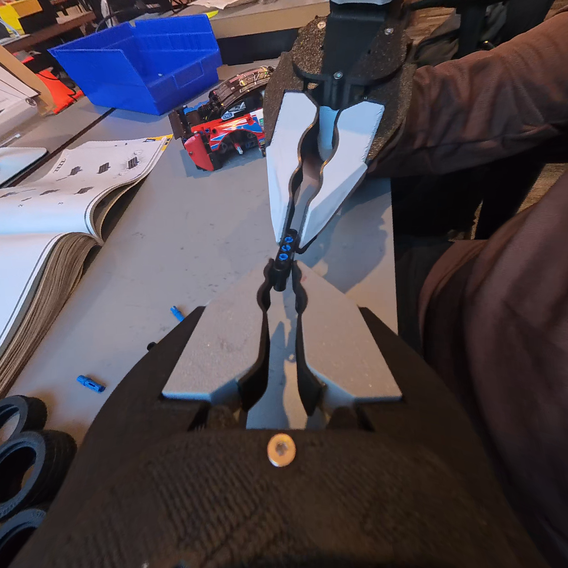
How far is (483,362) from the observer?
0.541 feet

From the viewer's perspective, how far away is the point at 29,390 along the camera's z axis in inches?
7.39

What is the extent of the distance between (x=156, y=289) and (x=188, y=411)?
19.7 cm

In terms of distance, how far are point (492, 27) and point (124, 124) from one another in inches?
50.15

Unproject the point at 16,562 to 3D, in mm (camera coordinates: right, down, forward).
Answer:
(-45, 46, 40)

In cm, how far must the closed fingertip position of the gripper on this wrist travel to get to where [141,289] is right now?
16.0

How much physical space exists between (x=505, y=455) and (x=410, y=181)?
2.896 ft

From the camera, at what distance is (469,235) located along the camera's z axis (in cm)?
103.5

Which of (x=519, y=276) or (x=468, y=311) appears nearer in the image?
(x=519, y=276)

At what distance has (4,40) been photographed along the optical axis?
1293mm

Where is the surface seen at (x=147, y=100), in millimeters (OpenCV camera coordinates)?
(-264, -356, 461)

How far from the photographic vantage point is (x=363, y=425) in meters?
0.060

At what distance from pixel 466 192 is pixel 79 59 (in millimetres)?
1103

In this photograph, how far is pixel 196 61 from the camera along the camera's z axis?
1.587 ft

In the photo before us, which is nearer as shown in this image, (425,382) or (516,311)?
(425,382)

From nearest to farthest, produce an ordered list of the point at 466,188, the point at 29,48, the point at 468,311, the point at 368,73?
the point at 368,73
the point at 468,311
the point at 466,188
the point at 29,48

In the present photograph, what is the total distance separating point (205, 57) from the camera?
0.493m

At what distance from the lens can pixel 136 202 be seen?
0.318m

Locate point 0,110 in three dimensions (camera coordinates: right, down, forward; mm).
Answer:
(-432, -264, 363)

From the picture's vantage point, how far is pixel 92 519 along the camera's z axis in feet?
0.134

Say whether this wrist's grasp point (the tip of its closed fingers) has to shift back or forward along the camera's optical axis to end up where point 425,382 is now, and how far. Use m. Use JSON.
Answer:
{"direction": "back", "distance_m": 0.085}

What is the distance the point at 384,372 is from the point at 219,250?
0.691 ft

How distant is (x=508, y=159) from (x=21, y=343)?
0.558m

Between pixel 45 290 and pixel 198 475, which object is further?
pixel 45 290

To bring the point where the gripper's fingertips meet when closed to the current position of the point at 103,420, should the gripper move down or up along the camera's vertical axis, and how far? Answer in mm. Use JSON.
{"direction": "down", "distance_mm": 48}

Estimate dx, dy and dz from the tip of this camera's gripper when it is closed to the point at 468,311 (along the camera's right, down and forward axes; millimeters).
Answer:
(144, 37, 34)

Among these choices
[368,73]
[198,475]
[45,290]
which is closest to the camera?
[198,475]
